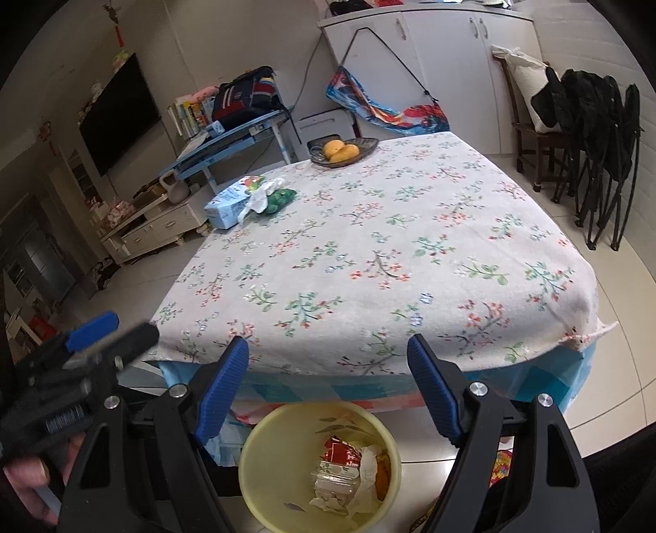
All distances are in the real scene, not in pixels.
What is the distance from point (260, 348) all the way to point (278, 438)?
23.3cm

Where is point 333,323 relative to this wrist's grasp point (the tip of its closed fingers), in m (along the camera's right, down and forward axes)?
(0.003, -0.001, 0.056)

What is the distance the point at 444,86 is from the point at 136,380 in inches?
67.65

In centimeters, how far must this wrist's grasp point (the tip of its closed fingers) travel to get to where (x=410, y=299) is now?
7.8

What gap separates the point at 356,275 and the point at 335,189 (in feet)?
0.706

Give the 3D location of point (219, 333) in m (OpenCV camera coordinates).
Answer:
(-0.102, 0.054, 0.217)

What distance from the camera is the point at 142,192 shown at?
1585mm

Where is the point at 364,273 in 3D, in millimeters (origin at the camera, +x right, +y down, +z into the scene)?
(31, -2, 216)

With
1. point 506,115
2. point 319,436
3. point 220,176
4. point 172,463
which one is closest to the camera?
point 172,463

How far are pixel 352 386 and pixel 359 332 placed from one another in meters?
0.105

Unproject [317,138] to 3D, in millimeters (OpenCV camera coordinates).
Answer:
(-57, -735, 1213)

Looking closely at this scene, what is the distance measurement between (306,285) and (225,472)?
1.144 ft

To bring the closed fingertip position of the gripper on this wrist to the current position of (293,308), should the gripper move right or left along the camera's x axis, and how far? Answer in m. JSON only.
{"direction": "left", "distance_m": 0.030}

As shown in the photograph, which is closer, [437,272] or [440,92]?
[437,272]

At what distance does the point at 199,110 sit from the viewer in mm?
1222

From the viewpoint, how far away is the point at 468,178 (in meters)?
0.286

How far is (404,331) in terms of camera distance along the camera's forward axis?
0.166 metres

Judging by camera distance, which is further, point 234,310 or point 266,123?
point 266,123

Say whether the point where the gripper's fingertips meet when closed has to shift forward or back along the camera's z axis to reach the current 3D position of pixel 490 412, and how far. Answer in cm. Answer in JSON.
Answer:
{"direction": "back", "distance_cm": 7.3}

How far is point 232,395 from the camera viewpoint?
8.7 cm

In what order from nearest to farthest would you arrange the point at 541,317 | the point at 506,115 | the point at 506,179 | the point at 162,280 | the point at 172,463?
1. the point at 172,463
2. the point at 541,317
3. the point at 506,179
4. the point at 506,115
5. the point at 162,280

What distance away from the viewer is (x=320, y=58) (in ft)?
3.414

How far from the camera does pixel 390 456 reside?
228mm

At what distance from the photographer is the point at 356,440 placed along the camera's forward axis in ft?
1.319

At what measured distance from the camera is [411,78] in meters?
0.895

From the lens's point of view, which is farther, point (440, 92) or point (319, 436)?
point (440, 92)

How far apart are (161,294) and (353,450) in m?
1.394
